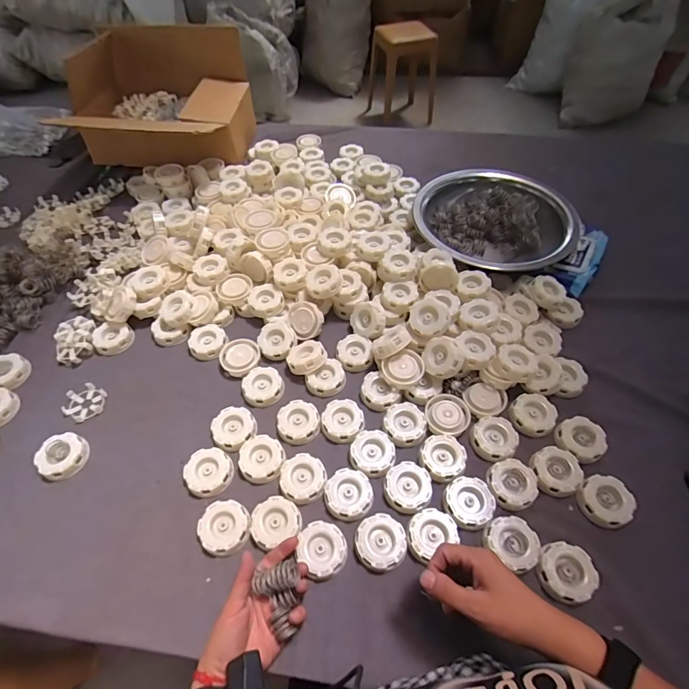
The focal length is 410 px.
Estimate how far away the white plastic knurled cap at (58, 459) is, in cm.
57.3
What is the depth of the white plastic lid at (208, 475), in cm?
55.6
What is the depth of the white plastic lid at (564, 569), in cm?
47.6
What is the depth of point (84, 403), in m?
0.629
